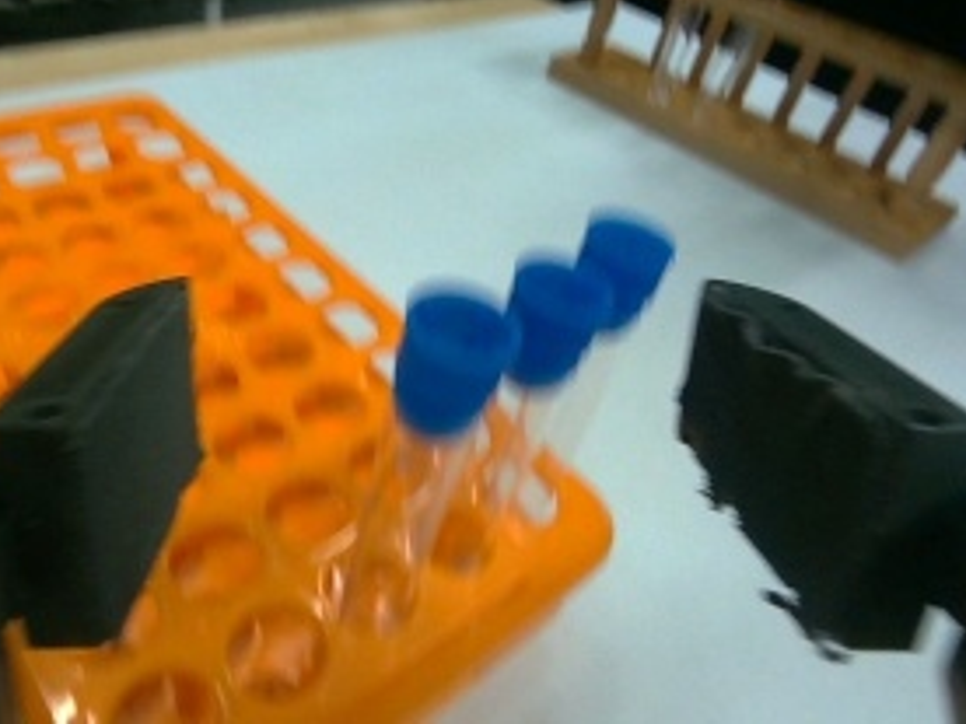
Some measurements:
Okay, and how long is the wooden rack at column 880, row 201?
Approx. 21.4 cm.
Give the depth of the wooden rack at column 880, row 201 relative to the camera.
Approx. 40.3 cm.
